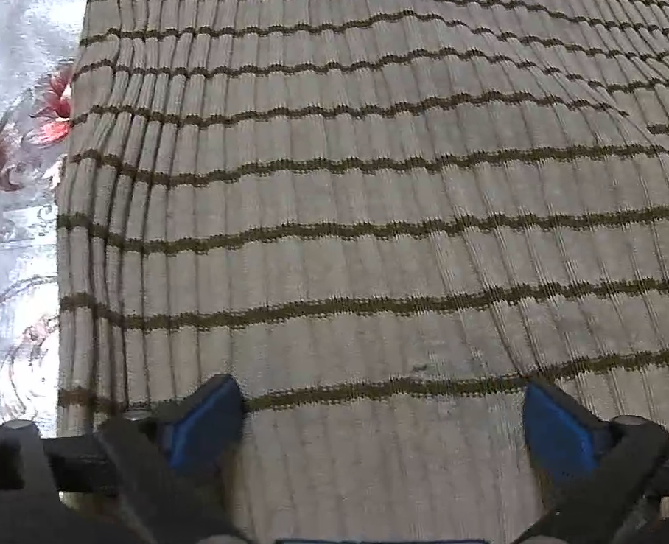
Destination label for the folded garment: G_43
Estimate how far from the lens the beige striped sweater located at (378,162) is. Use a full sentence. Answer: The camera depth at the beige striped sweater located at (378,162) is 7.7 in.
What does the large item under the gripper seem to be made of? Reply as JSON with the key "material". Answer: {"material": "ribbed knit fabric"}
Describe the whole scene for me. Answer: A ribbed beige fabric item with dark olive stripes is spread out and fills most of the view. At the left edge, a shiny pale surface with a reddish floral pattern shows beside it. Two black gripper fingers with blue pads reach in from the bottom corners.
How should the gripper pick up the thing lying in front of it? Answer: Pinch a fold of it gently and lift slowly so the knit doesn't snag or stretch.
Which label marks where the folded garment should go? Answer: The folded garment should go to G_43.
